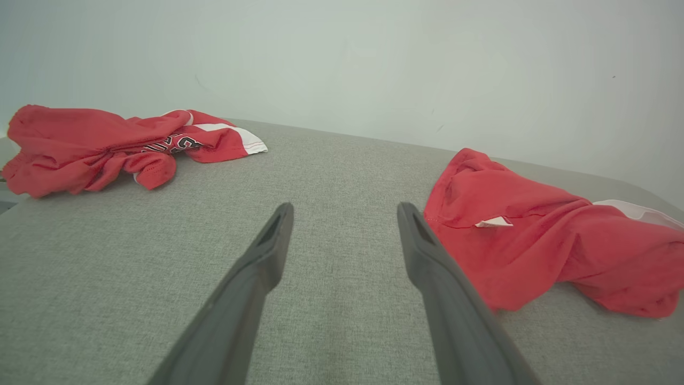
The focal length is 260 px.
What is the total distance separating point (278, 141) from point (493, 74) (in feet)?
1.752

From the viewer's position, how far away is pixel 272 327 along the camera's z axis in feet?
0.592

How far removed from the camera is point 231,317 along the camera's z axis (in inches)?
2.46

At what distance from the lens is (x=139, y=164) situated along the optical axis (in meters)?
0.258

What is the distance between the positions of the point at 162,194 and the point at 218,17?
478mm

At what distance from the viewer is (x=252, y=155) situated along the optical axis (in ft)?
1.155

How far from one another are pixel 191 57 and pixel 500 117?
2.471ft

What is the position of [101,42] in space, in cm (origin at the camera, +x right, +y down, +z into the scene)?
(-54.8, -36.6, 54.5)

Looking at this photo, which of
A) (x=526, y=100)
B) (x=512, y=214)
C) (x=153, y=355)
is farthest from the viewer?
(x=526, y=100)

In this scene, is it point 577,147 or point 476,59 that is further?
point 577,147

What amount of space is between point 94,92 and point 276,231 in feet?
2.717

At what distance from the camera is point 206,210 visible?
253 mm

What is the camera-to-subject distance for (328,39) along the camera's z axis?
1.835 feet

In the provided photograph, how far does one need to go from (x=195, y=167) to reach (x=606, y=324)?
0.449 metres

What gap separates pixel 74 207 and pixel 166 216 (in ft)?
0.311

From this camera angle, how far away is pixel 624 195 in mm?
454

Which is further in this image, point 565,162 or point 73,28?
point 565,162

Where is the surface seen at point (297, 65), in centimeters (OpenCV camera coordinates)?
(-10.8, -31.7, 58.4)

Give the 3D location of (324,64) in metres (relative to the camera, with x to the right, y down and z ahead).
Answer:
(-0.047, -0.318, 0.585)

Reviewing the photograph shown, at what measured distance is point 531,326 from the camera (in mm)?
207

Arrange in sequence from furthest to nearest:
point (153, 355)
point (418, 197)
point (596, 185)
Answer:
1. point (596, 185)
2. point (418, 197)
3. point (153, 355)

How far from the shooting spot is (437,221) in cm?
27.2

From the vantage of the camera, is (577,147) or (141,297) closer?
(141,297)
